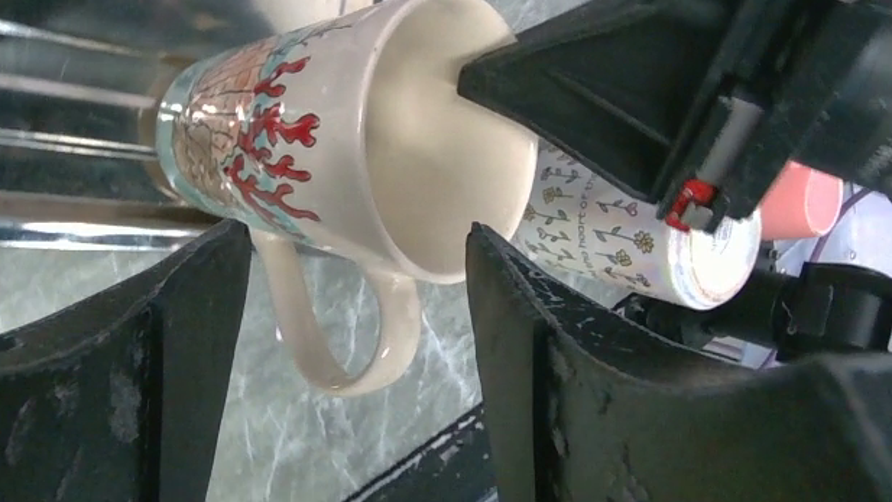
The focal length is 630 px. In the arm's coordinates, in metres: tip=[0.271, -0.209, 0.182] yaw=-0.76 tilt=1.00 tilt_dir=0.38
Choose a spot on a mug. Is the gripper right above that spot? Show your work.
Mug: at (349, 135)
Where the gripper would land: (263, 212)
Offset right in the picture ~ 0.006 m
Offset up in the picture ~ 0.024 m
Picture right, in the arm's axes = (cos(yaw), sin(yaw)) = (cos(-0.76), sin(-0.76)) = (0.725, -0.689)
Picture up, in the arm's axes = (-sin(yaw), cos(yaw)) = (0.689, 0.725)
Move = offset right * picture right + offset up * picture up = 0.006 * (0.725, -0.689) + 0.024 * (0.689, 0.725) = (0.021, 0.013) m
New position = tip + move = (0.271, -0.209) + (0.021, 0.013) = (0.292, -0.196) m
Distance to move = sqrt(0.021**2 + 0.013**2) = 0.025 m
Lined up (within 0.02 m)? 0.025 >= 0.02, so no
